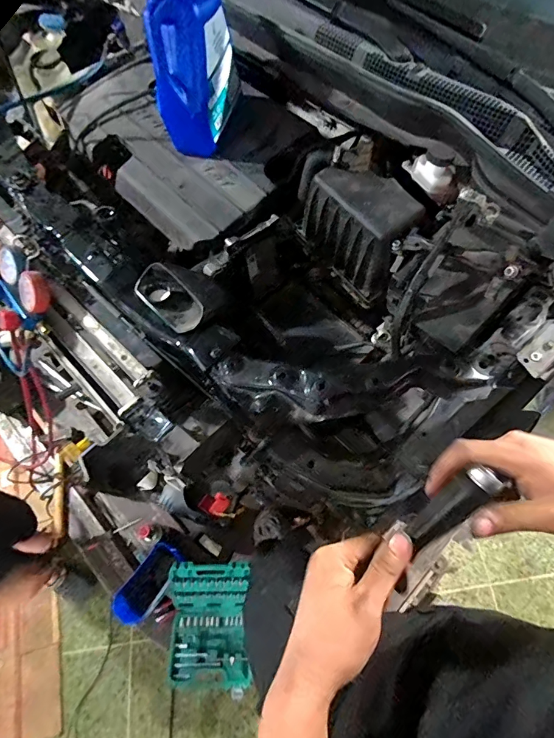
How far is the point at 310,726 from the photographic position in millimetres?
296

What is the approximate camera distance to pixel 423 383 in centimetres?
59.4

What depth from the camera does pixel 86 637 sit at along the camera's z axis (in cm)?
165.7

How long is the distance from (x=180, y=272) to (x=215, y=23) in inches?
19.07

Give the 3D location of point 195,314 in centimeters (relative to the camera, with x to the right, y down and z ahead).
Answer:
(-13.8, -9.4, 68.7)

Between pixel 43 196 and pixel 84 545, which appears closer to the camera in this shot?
pixel 43 196

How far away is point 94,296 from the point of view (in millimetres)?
763

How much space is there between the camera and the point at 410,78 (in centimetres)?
68.5

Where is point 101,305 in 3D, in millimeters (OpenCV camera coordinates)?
(-323, -120, 759)

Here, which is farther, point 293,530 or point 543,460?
point 293,530

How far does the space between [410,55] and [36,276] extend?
800 mm

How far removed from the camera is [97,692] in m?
1.578

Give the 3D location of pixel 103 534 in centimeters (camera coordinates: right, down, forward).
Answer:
(-56.1, 53.3, 136.1)

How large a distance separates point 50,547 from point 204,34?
5.790 ft

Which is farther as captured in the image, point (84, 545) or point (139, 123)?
point (84, 545)

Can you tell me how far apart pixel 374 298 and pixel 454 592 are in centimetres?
149.0

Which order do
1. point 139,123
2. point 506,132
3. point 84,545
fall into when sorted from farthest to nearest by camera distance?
point 84,545 → point 139,123 → point 506,132

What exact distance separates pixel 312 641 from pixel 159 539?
107.2cm

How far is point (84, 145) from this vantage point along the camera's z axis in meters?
0.946

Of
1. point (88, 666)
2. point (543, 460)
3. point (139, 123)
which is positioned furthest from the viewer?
point (88, 666)

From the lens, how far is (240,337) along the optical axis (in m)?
0.665

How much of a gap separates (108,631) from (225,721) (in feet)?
1.838

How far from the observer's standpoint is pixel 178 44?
70.4cm
